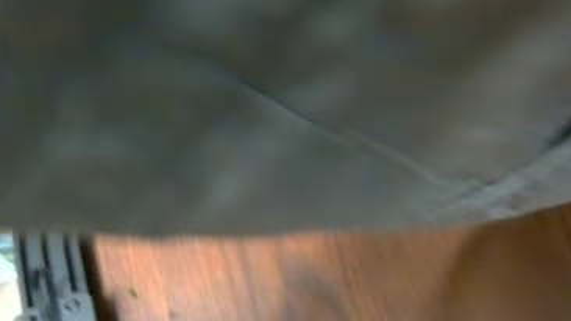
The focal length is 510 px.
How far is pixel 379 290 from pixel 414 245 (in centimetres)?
5.1

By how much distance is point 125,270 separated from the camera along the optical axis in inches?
17.50

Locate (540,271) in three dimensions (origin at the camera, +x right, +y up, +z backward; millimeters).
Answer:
(212, -94, -426)

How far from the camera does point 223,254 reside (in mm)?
447

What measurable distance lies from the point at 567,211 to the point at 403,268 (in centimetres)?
15.4

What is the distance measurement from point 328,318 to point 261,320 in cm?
5.6

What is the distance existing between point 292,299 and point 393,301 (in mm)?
84

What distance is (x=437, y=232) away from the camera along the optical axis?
1.464 feet

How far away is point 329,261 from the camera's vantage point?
439 millimetres

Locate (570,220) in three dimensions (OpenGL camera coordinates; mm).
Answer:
(246, -53, -447)

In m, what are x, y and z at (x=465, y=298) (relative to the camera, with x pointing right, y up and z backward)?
(0.149, -0.114, -0.418)

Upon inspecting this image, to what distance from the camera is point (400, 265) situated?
0.434m

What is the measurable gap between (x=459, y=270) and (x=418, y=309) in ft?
0.163

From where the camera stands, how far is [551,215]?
450 millimetres

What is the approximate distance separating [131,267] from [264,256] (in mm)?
121

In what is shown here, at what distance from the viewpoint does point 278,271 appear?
43.7 cm

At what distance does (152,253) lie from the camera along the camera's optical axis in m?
0.451

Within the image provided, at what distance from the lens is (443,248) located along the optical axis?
1.442 ft
